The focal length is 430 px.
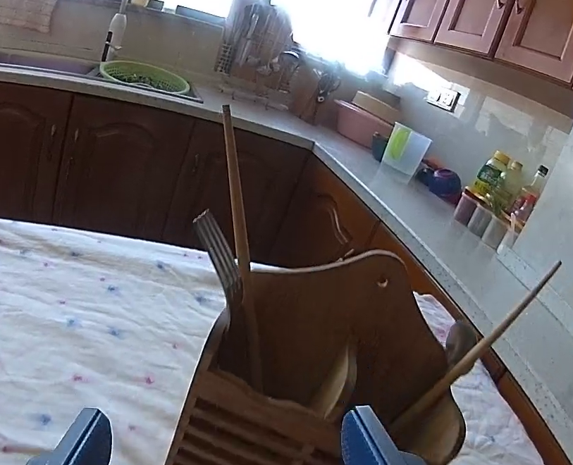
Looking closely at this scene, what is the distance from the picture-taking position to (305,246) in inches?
48.35

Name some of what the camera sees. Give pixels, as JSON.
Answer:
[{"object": "wooden holder", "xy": [300, 403]}]

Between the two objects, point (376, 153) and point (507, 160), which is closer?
point (507, 160)

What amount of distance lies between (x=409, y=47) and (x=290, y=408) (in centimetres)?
187.1

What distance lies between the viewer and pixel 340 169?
1.139 metres

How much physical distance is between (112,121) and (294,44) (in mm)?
881

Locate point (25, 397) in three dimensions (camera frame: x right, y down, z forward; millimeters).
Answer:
(-185, 114, 253)

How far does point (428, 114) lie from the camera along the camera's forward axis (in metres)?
1.709

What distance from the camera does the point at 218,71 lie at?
150.1 centimetres

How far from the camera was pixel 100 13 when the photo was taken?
1398 mm

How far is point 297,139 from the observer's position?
1298 millimetres

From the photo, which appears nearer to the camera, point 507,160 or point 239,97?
point 507,160

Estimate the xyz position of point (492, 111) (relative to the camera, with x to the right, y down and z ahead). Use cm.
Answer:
(73.1, -44.5, 138.1)

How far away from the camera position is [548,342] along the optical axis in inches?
25.07

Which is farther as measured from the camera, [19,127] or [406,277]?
[19,127]

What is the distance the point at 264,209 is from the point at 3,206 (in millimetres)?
817

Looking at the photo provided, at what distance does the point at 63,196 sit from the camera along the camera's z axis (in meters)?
1.167

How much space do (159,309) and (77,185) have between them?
927 mm
